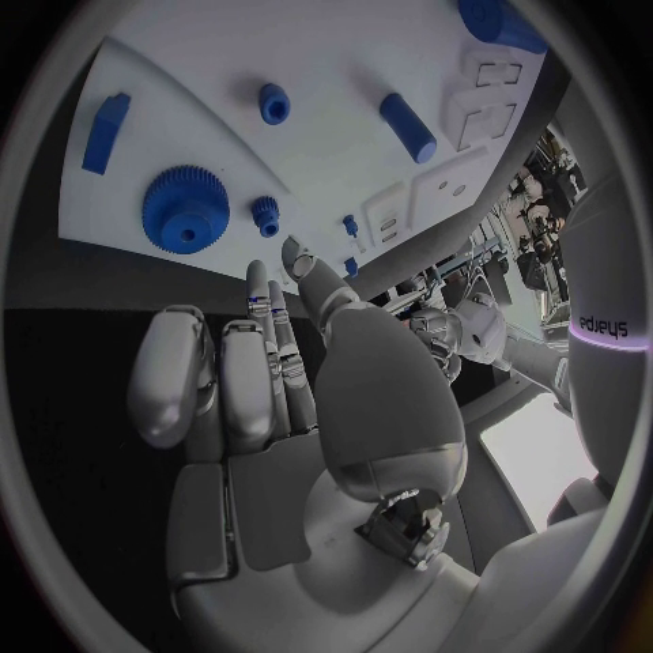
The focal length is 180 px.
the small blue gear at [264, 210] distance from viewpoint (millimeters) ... 117
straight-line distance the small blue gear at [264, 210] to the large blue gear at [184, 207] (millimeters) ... 55
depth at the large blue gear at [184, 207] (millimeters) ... 77
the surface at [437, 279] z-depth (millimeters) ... 1183
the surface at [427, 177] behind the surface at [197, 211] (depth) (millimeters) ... 74
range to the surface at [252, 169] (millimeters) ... 100
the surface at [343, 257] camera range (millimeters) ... 282
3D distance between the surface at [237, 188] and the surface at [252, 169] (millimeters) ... 16
